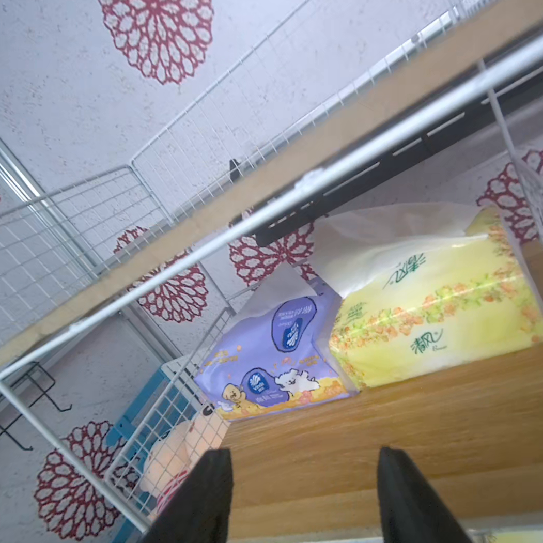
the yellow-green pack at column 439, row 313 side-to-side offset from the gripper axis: 76 mm right
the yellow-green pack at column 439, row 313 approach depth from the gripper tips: 106 mm
